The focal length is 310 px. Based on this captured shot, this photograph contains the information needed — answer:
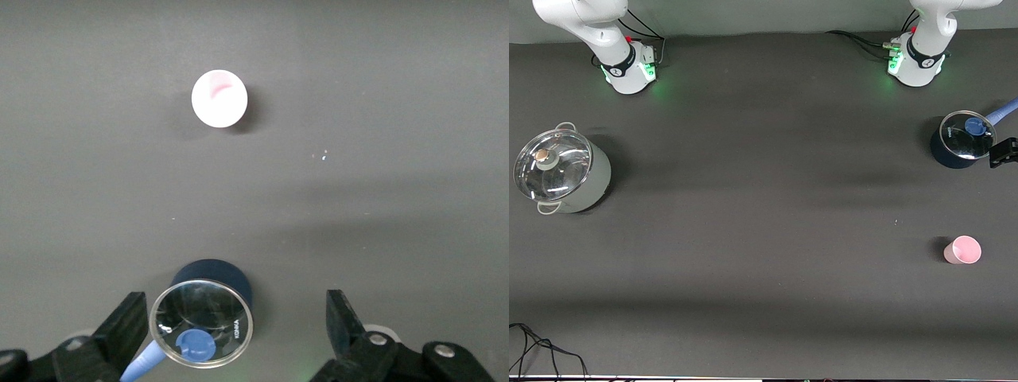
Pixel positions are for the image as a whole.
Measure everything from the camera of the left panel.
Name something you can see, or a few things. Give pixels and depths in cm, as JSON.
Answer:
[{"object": "cup", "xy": [219, 101], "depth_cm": 48.1}]

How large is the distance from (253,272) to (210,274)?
0.10 meters

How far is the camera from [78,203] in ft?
1.80

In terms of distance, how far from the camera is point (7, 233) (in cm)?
56.6

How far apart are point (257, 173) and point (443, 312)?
17.78 inches

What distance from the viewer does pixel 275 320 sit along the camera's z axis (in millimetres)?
602

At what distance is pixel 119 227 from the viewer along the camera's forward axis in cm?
55.8

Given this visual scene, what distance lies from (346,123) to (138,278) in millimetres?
469

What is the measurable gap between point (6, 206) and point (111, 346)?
1.940ft

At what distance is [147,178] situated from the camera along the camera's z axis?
534mm

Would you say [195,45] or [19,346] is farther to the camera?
[19,346]

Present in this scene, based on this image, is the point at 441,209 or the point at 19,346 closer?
the point at 441,209

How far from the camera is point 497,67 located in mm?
478

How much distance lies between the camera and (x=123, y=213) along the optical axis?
551 millimetres

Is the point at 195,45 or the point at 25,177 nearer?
the point at 195,45

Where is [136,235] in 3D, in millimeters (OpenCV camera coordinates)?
(-219, 74, 562)

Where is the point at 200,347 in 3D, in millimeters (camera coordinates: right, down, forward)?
(-87, 234, 467)

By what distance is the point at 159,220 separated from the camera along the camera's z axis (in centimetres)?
55.4
